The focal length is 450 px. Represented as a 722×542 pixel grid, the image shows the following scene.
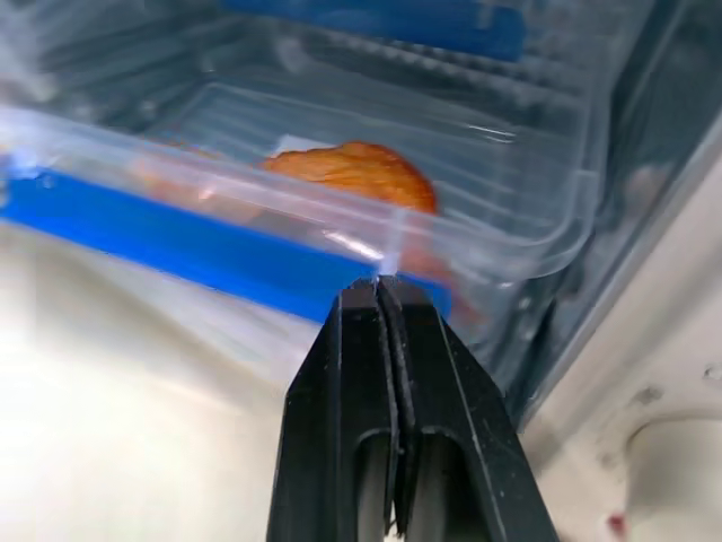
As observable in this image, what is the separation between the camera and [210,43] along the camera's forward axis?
277mm

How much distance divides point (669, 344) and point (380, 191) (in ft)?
0.34

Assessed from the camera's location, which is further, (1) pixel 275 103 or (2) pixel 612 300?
(1) pixel 275 103

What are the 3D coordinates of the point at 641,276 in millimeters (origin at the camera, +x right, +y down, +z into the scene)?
(66, 2, 100)

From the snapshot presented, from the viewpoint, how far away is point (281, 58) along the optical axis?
303 millimetres

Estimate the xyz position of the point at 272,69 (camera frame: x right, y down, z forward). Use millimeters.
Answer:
(-55, -136, 303)

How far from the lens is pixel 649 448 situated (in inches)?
4.75

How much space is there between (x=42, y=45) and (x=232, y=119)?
0.350ft

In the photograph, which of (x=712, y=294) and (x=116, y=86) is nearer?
(x=712, y=294)

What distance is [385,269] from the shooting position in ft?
0.38

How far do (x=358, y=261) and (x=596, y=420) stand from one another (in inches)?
3.37

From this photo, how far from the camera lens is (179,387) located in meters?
0.21

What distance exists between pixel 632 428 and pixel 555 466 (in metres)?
0.04

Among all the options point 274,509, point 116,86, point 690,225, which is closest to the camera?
point 274,509

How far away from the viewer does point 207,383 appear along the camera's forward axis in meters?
0.21

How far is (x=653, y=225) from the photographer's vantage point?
0.10 meters

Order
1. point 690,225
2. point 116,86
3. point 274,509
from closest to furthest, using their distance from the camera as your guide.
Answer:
point 274,509
point 690,225
point 116,86

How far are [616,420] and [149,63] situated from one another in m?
0.28

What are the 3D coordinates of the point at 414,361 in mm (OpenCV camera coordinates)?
(9, 14, 66)

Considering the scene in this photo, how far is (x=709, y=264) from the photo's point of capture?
88mm

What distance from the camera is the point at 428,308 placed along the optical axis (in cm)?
7.7

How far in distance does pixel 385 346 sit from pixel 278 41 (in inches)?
11.43

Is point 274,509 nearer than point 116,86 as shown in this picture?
Yes
